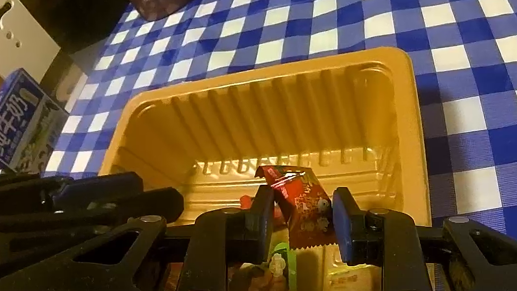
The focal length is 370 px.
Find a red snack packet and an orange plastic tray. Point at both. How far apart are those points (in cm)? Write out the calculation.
Red snack packet: at (305, 205), depth ≈ 13.9 cm
Orange plastic tray: at (343, 117), depth ≈ 24.3 cm
Difference across the image ≈ 4.1 cm
Depth difference = 24.3 - 13.9 = 10.4 cm
Distance = √(difference across the image² + depth difference²) = √(4.1² + 10.4²) = 11.2 cm
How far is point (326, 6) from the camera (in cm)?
37.2
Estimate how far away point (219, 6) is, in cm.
45.4
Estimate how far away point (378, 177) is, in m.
0.24
